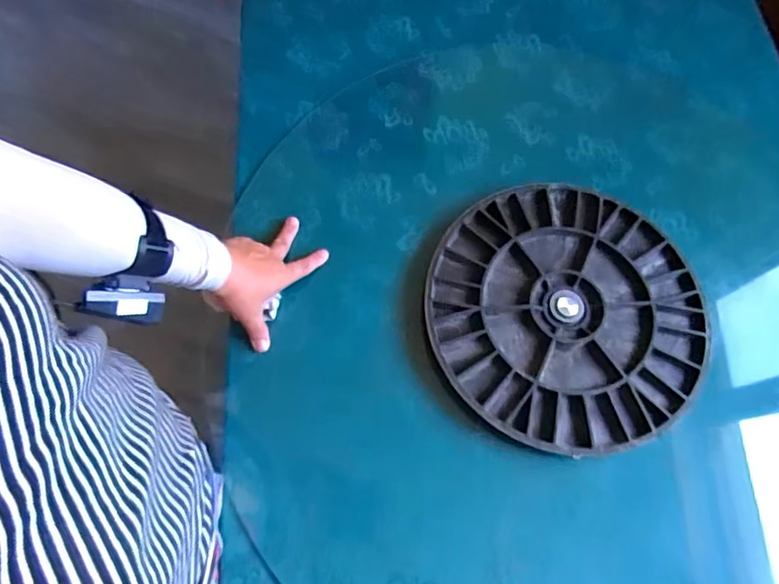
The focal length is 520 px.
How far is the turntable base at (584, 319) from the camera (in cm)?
64.6
